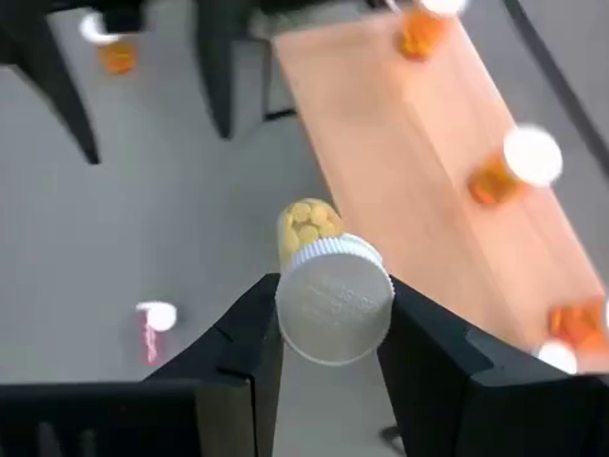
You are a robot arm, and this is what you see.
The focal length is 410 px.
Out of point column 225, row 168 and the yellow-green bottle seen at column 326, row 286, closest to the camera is the yellow-green bottle seen at column 326, row 286.
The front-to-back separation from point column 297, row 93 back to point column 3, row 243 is 3 inches.
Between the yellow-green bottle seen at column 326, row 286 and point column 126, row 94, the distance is 21 inches.
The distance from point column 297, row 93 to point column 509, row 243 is 9 inches.
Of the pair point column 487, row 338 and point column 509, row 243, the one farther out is point column 509, row 243.
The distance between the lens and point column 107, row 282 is 18 inches.
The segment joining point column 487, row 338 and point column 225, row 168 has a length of 18 inches.
